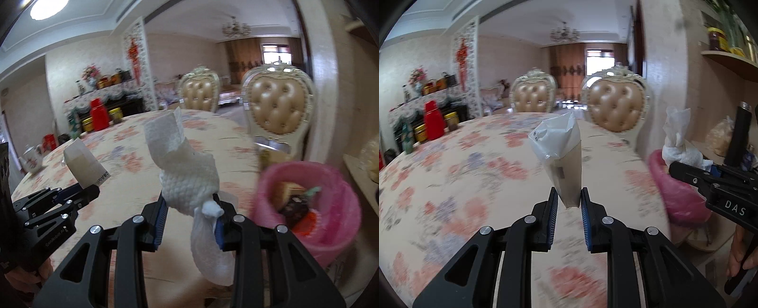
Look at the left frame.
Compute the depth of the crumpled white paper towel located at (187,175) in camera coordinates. 4.2 in from the camera.
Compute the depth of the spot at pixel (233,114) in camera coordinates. 145.1 in from the camera.
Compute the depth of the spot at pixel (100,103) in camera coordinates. 34.8 in from the camera.
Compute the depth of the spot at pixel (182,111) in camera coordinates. 37.0 in from the camera.
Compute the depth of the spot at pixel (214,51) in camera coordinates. 175.1 in from the camera.
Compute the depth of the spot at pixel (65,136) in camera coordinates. 76.0 in from the camera.
